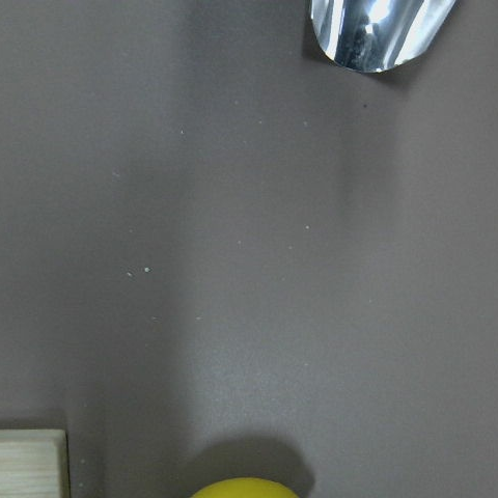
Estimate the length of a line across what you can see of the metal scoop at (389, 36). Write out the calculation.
True size ~ 6.9 cm
Endpoints: (316, 36), (434, 36)
Size in the image = 434 - 316 = 118 px
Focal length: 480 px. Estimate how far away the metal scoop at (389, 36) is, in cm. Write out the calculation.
Depth = focal length * true size / size in the image = 480 * 6.9 / 118 = 28.1 cm
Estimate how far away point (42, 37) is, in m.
0.287
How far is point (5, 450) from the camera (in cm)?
29.2
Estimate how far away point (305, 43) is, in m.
0.292
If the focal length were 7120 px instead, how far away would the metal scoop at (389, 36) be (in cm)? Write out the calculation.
Depth = focal length * true size / size in the image = 7120 * 6.9 / 118 = 416.3 cm
